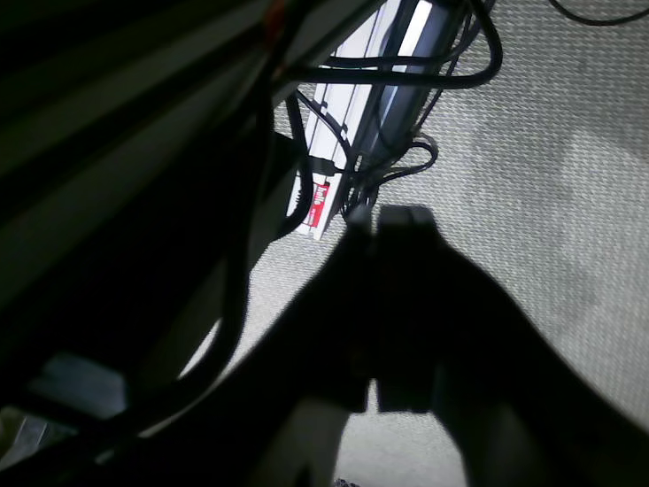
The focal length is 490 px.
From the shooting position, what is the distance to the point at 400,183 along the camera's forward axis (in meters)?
0.666

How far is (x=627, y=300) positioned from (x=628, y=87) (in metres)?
0.321

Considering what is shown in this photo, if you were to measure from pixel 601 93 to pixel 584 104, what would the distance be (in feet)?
0.069

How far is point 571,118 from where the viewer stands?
21.21 inches

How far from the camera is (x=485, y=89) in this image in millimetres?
554

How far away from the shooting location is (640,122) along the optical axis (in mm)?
514

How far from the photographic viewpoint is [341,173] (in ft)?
1.984

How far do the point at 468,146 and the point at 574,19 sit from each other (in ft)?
0.599

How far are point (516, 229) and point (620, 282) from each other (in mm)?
172

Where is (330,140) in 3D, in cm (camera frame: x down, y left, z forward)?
(-12.2, -1.0, 58.2)

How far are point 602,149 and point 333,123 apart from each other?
1.065 feet

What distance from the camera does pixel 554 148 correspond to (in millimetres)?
565

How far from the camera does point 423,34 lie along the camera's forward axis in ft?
1.545

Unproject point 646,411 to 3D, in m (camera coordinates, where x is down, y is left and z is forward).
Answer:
(0.295, -0.564, 0.769)

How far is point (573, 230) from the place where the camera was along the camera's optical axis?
24.38 inches

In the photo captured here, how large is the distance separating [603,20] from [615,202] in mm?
223

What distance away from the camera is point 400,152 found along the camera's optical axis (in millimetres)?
586

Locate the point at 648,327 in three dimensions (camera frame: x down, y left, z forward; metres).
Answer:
(0.127, -0.491, 0.668)
